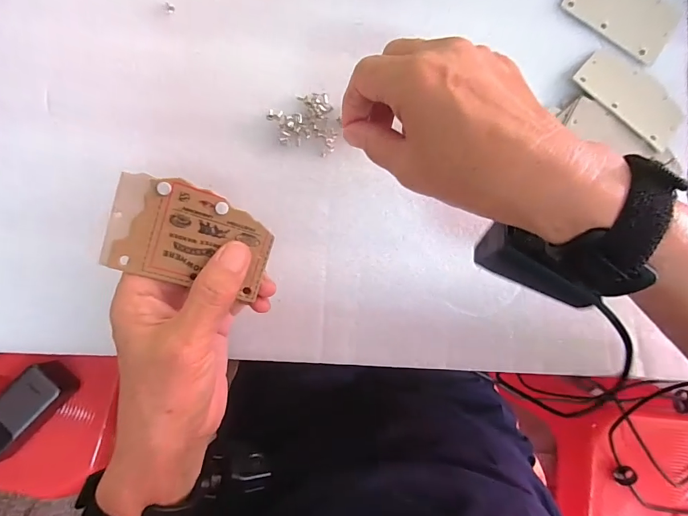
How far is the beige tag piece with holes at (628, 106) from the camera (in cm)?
30.5
